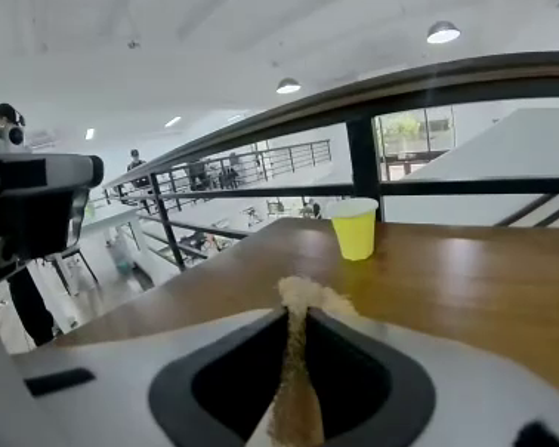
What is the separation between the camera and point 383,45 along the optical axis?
397.2 centimetres

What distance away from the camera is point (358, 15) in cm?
310.1

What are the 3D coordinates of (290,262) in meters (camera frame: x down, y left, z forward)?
(0.063, -0.017, 0.358)

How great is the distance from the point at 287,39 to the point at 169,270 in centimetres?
503.3

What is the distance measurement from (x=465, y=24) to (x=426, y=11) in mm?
1079

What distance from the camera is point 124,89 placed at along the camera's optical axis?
350.4 cm

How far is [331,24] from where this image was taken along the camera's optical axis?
11.234 feet

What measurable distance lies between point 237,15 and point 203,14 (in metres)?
0.620

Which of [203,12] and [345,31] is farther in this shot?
[345,31]

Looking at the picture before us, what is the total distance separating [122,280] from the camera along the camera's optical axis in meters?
2.013

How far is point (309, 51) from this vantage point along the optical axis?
4415 mm

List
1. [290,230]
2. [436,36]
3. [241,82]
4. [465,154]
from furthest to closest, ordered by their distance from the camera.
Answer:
[241,82]
[436,36]
[465,154]
[290,230]

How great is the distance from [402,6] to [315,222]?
199.17 inches

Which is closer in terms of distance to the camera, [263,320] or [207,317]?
[263,320]

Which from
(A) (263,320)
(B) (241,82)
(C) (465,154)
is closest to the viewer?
(A) (263,320)

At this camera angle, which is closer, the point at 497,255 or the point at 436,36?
the point at 497,255

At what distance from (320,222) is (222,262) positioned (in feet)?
0.766

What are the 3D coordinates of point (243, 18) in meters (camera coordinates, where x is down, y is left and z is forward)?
(-3.777, 0.755, 3.148)

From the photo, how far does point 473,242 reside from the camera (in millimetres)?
269

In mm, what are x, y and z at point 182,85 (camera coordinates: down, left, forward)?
(-2925, 2150, 4093)

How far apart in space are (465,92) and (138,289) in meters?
2.334

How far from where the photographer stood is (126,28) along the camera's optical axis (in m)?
2.563

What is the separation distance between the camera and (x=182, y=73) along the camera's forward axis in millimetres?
3989
